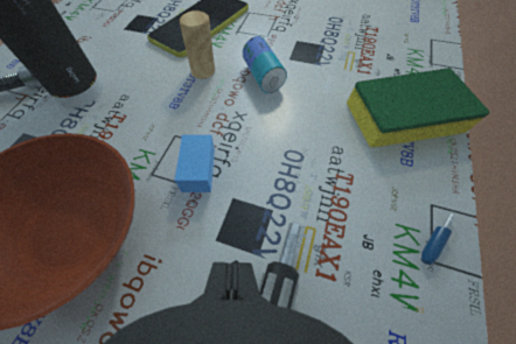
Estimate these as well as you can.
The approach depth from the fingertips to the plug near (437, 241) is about 0.062 m.
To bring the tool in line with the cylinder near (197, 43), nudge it left.
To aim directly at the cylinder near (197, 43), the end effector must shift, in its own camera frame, up.
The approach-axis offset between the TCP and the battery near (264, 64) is 0.191 m.
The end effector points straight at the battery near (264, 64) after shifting 0.033 m to the right and 0.126 m up.
